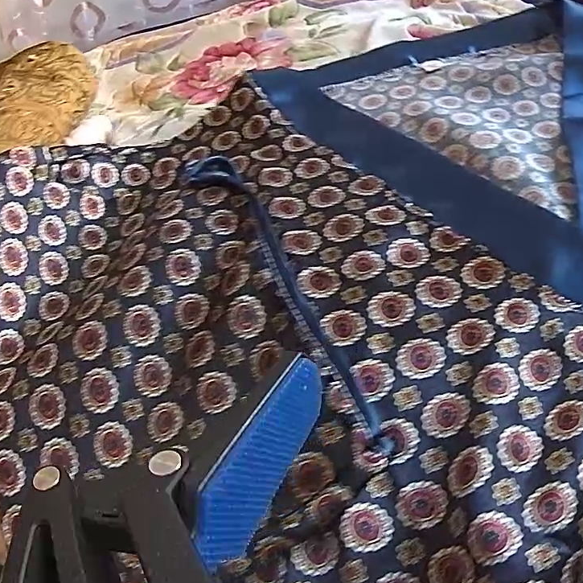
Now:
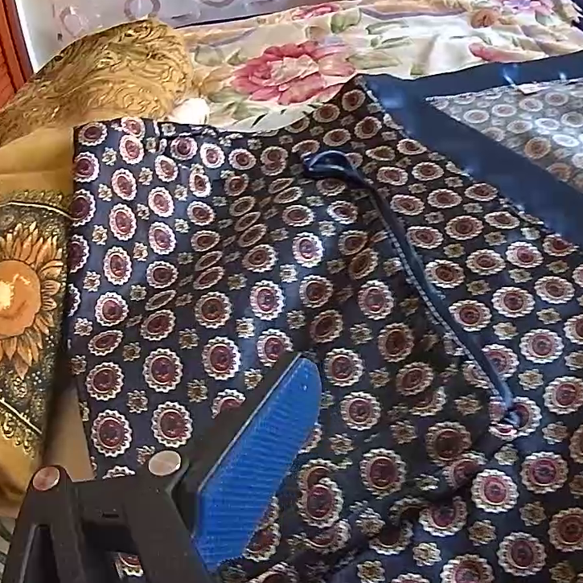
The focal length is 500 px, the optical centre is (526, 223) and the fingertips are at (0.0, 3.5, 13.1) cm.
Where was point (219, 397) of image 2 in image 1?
[100, 431]
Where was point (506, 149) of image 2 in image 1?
[399, 135]
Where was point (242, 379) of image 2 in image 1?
[121, 410]
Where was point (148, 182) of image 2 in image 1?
[38, 212]
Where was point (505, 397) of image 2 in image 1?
[371, 423]
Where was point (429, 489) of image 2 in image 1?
[292, 527]
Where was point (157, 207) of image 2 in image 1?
[48, 237]
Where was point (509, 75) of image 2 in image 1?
[412, 54]
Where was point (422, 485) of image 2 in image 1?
[285, 523]
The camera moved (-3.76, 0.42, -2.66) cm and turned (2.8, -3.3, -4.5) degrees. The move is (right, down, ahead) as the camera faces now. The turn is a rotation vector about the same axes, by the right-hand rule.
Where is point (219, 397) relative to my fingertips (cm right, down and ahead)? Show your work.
Match in image 1: (100, 431)
Lens distortion: too large to triangulate
Depth by eye ≈ 14.4 cm
Right of the camera ≈ -10.8 cm
Down from the camera ≈ 6.1 cm
From the fingertips = (right, down, depth) - fingertips = (-10.8, 6.1, 14.4) - (0.0, 3.5, 13.1) = (-10.8, 2.6, 1.3) cm
Between the fingers? no
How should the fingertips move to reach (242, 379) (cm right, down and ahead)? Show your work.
Match in image 1: (121, 410)
Lens distortion: too large to triangulate
Depth by eye ≈ 15.3 cm
Right of the camera ≈ -10.3 cm
Down from the camera ≈ 5.6 cm
From the fingertips = (right, down, depth) - fingertips = (-10.3, 5.6, 15.3) - (0.0, 3.5, 13.1) = (-10.3, 2.1, 2.2) cm
Between the fingers? no
